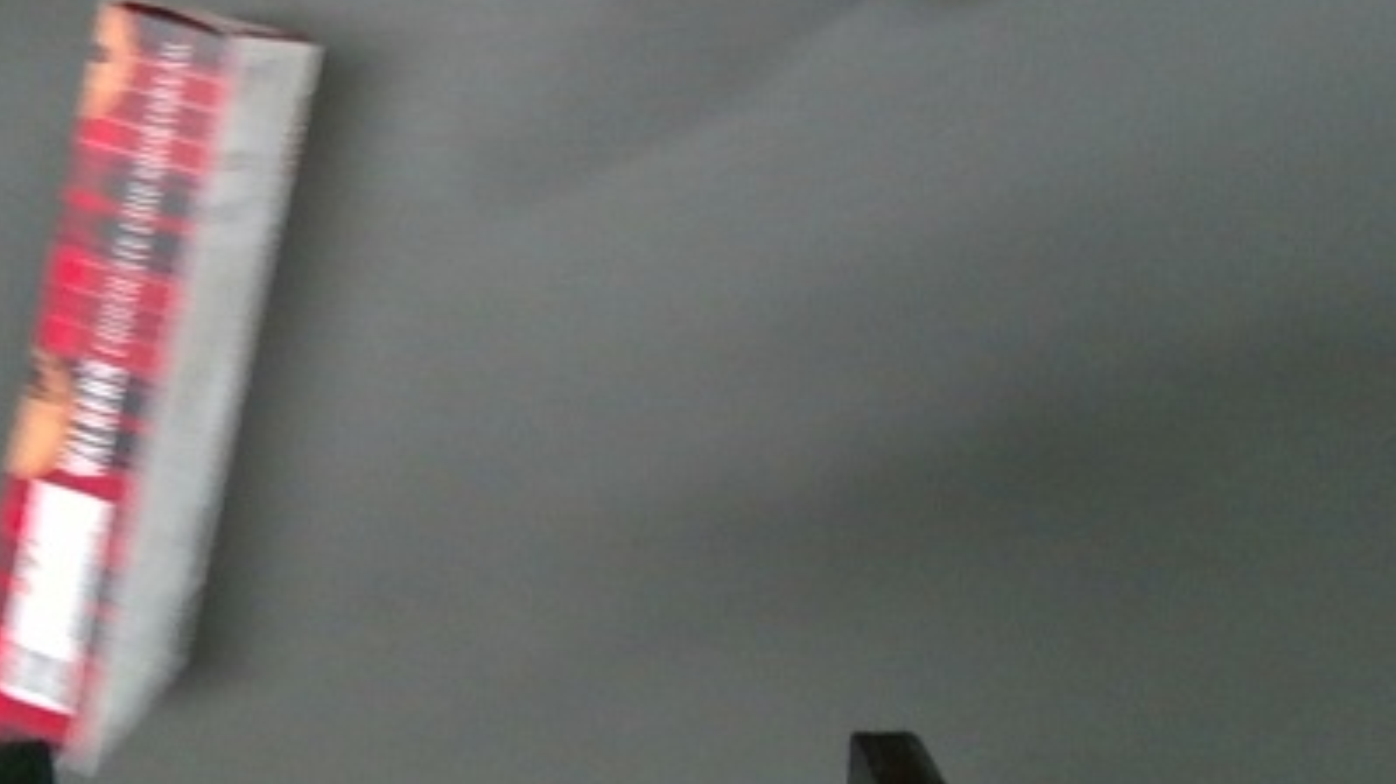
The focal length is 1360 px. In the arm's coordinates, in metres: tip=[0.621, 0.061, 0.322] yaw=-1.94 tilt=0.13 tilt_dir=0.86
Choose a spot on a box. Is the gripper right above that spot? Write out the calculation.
Box: at (194, 96)
Going straight down, the gripper lands at: (611, 356)
Offset right in the image ~ -0.107 m
Offset up in the image ~ 0.084 m
Image right, in the arm's axes = (cos(yaw), sin(yaw)) = (cos(-1.94), sin(-1.94)) = (-0.361, -0.933)
Image up, in the arm's axes = (-sin(yaw), cos(yaw)) = (0.933, -0.361)
Move = offset right * image right + offset up * image up = -0.107 * (-0.361, -0.933) + 0.084 * (0.933, -0.361) = (0.117, 0.070) m
Target = tip + move = (0.621, 0.061) + (0.117, 0.070) = (0.738, 0.131) m
Distance to move = sqrt(0.117**2 + 0.070**2) = 0.136 m
Lined up (within 0.02 m)? 0.136 >= 0.02, so no
